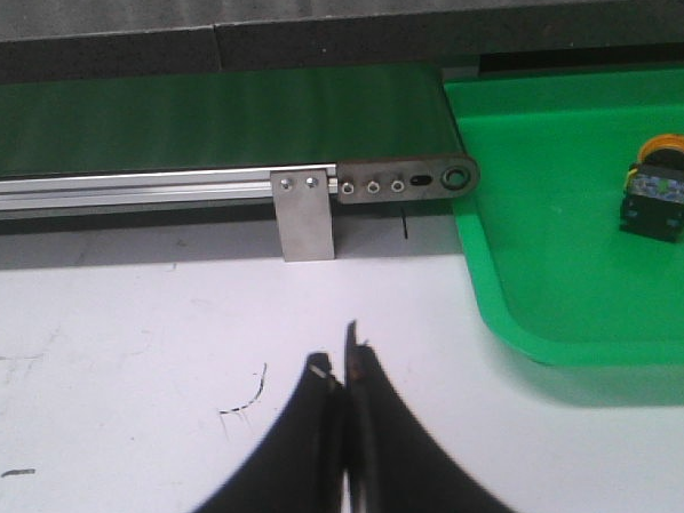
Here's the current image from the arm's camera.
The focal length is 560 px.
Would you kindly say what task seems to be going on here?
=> Possibly picking up a small object.
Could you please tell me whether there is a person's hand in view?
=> No, there isn't.
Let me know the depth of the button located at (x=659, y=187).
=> approximately 13.6 in
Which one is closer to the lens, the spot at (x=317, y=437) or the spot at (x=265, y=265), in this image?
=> the spot at (x=317, y=437)
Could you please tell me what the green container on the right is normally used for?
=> It is normally used for holding or carrying small items.
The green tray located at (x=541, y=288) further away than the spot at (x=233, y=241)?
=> no
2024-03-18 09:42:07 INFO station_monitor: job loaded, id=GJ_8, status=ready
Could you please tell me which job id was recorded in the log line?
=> The recorded job id is GJ_8.
